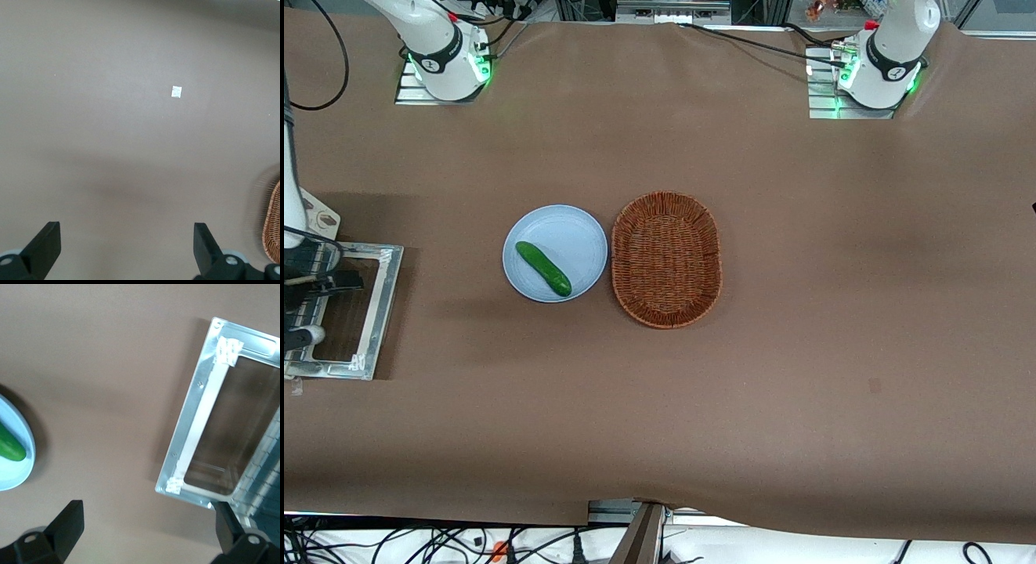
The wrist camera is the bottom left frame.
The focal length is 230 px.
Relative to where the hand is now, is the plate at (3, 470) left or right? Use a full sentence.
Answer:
With respect to the fingers, the plate at (3, 470) is located on the left.
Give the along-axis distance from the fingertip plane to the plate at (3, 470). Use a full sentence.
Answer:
For the fingertips to be even with the plate at (3, 470), the arm must advance 273 mm.
